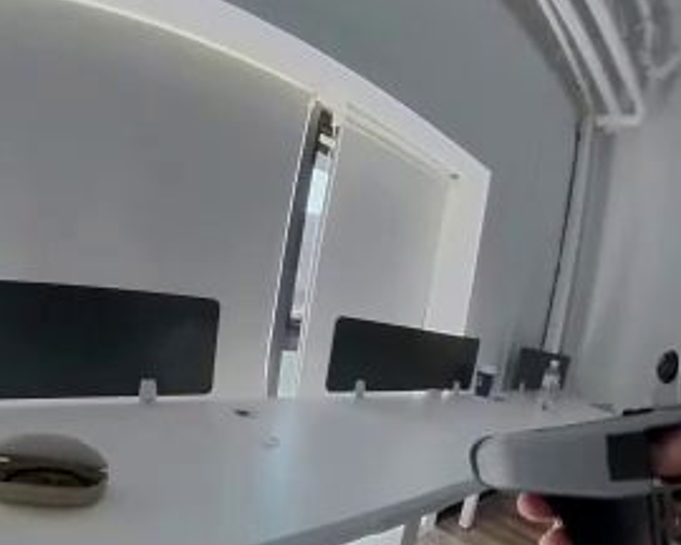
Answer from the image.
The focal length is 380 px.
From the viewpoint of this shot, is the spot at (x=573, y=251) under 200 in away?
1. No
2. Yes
2
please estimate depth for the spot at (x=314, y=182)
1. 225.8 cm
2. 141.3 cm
2
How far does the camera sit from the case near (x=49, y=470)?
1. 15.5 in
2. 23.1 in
1
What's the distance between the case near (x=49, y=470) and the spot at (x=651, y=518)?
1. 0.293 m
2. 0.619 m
2
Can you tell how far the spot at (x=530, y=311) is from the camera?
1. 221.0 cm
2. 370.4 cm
1
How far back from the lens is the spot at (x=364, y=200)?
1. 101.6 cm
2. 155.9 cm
2
